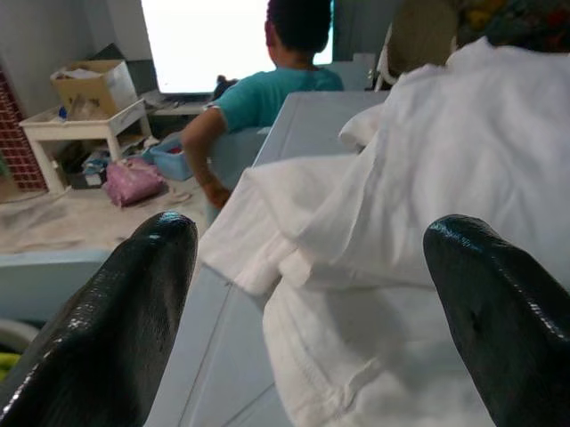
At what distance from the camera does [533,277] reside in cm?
6.7

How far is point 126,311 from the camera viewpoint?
0.062 m

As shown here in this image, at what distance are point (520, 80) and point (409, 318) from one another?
0.564 feet

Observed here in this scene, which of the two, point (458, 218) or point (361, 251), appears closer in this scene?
point (458, 218)

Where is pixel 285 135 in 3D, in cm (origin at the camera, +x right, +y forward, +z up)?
(-0.2, 52.6, 11.1)

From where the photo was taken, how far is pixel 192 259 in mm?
102

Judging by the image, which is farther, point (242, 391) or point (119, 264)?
point (242, 391)

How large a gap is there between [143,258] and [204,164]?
83.5 centimetres

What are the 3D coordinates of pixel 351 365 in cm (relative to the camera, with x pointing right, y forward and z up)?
(3.1, 17.4, -7.4)

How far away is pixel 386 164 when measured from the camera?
19.8 cm

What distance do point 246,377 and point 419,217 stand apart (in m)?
0.120

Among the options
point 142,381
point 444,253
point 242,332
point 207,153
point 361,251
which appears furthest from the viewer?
point 207,153

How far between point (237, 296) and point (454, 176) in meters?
0.152

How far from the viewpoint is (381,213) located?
16.2 cm

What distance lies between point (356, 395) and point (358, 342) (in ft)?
0.078

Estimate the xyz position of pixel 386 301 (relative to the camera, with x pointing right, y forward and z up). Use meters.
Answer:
(0.049, 0.179, -0.044)

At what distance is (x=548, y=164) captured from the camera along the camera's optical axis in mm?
178

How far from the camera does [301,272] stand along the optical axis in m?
0.180

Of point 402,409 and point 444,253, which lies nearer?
point 444,253

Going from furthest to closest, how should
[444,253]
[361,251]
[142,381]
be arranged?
[361,251], [444,253], [142,381]

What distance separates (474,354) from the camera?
7.9cm

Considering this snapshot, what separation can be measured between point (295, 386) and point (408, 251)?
0.284 feet

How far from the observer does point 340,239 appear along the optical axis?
15.4 cm
